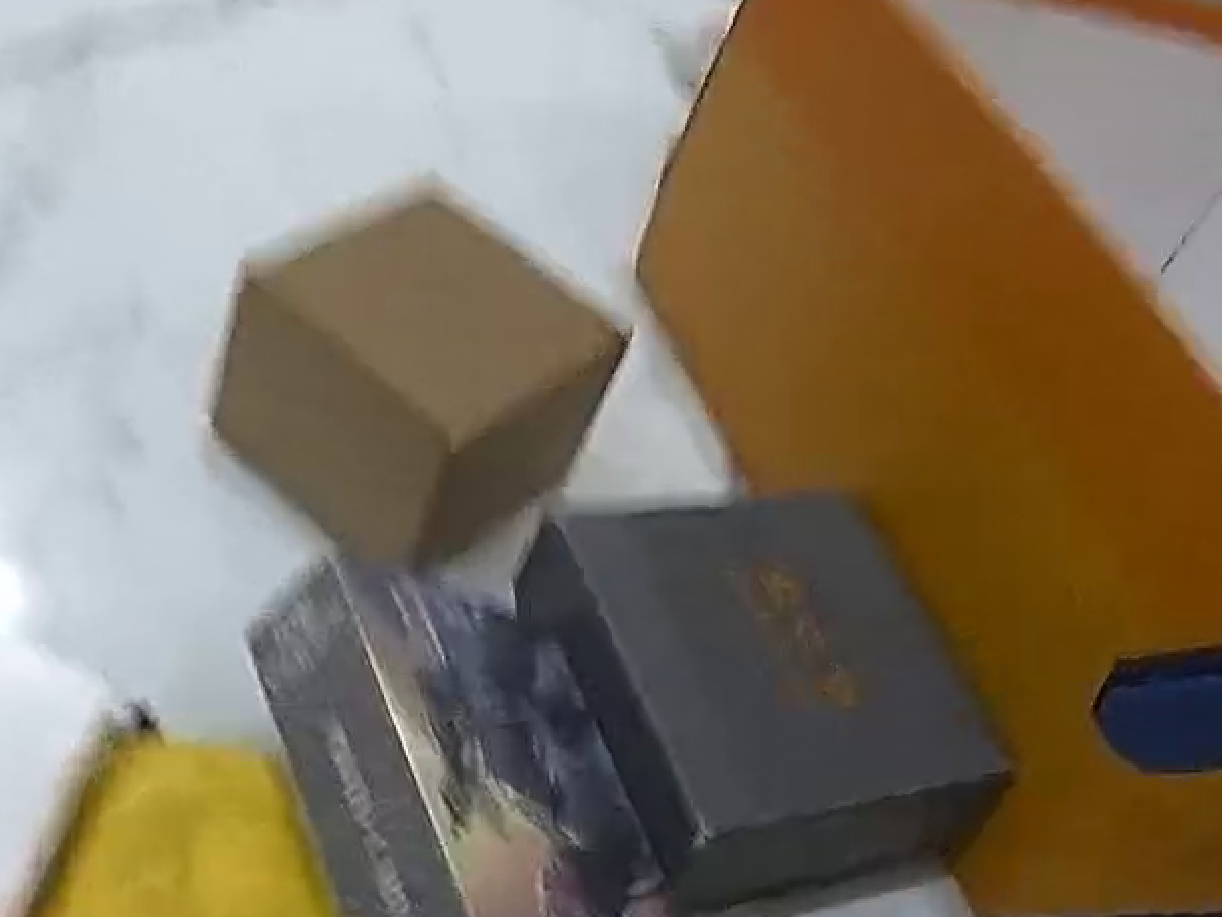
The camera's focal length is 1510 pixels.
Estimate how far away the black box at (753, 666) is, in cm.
27.1
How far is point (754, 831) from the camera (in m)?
0.238
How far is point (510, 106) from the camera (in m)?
0.412
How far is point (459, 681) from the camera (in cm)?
23.1
